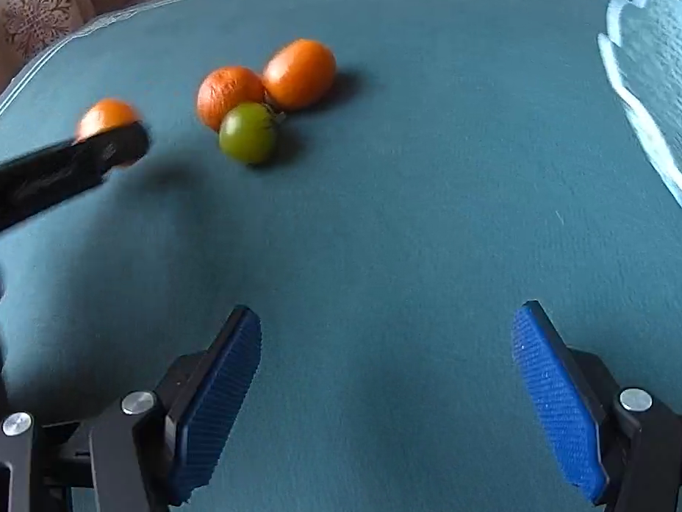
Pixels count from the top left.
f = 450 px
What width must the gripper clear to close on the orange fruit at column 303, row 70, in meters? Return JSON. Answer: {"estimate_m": 0.041}
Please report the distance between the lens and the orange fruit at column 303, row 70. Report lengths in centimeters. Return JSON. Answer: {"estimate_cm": 23.0}
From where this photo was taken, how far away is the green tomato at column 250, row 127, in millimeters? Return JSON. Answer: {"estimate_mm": 211}
